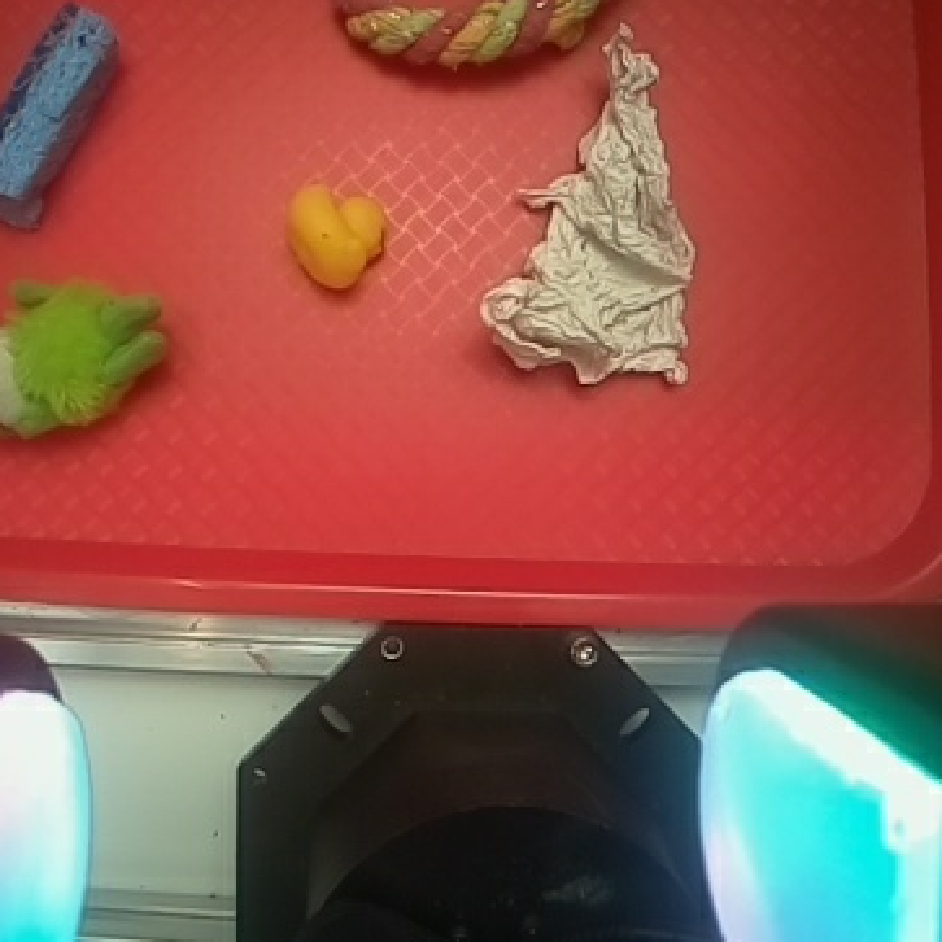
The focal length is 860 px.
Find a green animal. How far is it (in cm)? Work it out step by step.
Position in the image: (79, 343)
Endpoints: (55, 286), (55, 426)
Size in pixels = 426 − 286 = 140 px
Physical size ≈ 4.3 cm
Distance from the camera = focal length × physical size / size in pixels = 860 × 4.3 / 140 = 26.4 cm
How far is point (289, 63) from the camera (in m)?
0.296
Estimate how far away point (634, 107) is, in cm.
28.0
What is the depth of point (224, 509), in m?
0.285
